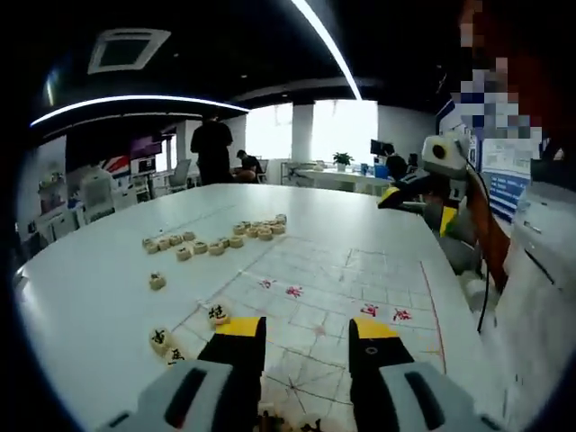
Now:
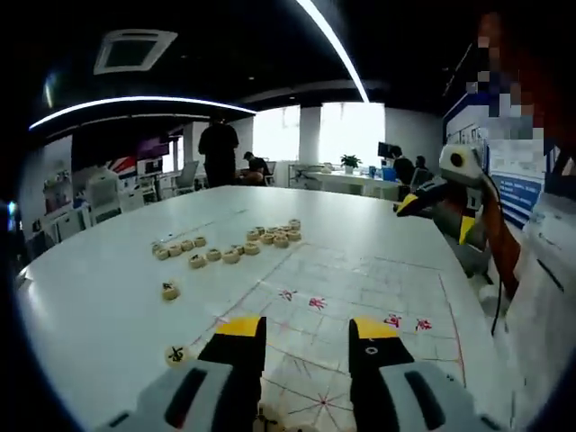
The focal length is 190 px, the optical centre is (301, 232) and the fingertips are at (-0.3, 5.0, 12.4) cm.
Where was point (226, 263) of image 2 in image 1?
[211, 255]
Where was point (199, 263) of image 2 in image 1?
[185, 255]
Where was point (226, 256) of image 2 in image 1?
[211, 249]
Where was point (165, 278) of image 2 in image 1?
[153, 269]
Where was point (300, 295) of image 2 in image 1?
[278, 284]
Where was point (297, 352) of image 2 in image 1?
[272, 337]
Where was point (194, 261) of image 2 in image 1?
[181, 253]
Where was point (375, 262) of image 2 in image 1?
[358, 254]
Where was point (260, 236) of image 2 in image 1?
[246, 230]
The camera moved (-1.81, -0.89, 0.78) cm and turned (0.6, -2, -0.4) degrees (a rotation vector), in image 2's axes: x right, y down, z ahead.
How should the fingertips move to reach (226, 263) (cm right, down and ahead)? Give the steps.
Same point in image 1: (211, 255)
Lens distortion: small
Corrected for the turn = (211, 255) rotated by (-0.6, 2, 0.4) degrees = (219, 256)
Disparity in x = 219 - 226 = -7 px, too small to triangulate
Depth by eye ≈ 27.8 cm
Right of the camera ≈ -11.8 cm
Down from the camera ≈ 4.7 cm
Offset = (right, down, depth) - fingertips = (-11.8, 4.7, 27.8) - (-0.3, 5.0, 12.4) = (-11.5, -0.3, 15.4) cm
Would the fingertips close on that exact spot? no
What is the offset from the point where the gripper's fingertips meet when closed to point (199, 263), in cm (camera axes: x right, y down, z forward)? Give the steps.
Same point in image 1: (185, 255)
Lens distortion: too large to triangulate
Depth by eye ≈ 26.0 cm
Right of the camera ≈ -15.8 cm
Down from the camera ≈ 4.7 cm
Offset = (right, down, depth) - fingertips = (-15.8, 4.7, 26.0) - (-0.3, 5.0, 12.4) = (-15.5, -0.3, 13.6) cm
Would the fingertips close on that exact spot? no
